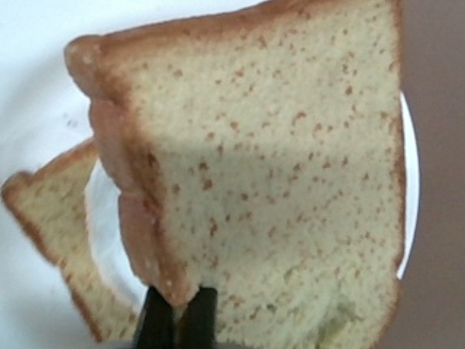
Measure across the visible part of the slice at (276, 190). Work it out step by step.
True size ≈ 9.0 cm
Edges: (121, 225), (403, 163)
Size in the image = sqrt((403 - 121)^2 + (225 - 163)^2) = 289 px
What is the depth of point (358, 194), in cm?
17.3
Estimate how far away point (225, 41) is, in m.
0.148
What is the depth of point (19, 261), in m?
0.237
